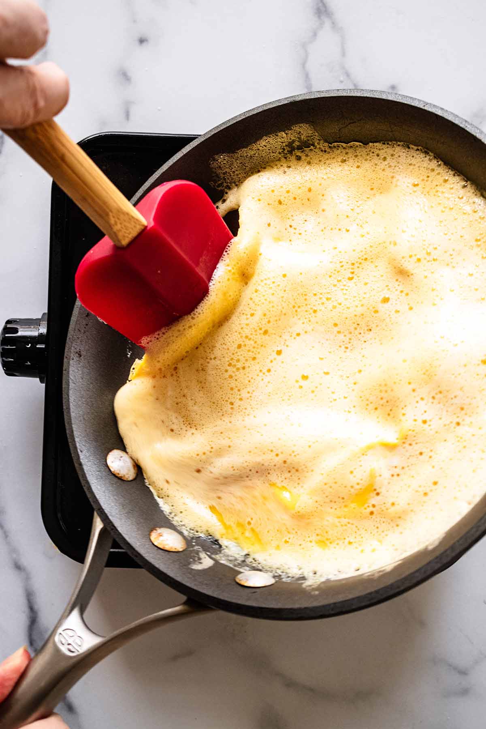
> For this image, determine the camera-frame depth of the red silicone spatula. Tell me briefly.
461 millimetres.
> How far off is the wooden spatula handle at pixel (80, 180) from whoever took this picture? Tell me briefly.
It's roughly 415 millimetres from the lens.
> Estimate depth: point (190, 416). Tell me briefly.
About 527 millimetres.
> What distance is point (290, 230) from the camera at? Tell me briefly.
Point (290, 230) sits about 530 millimetres away.
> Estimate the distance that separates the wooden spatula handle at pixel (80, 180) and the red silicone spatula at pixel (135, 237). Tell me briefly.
About 53 millimetres apart.
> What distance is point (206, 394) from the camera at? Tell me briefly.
Roughly 523 millimetres from the viewpoint.
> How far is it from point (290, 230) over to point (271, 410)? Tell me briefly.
Approximately 99 millimetres.
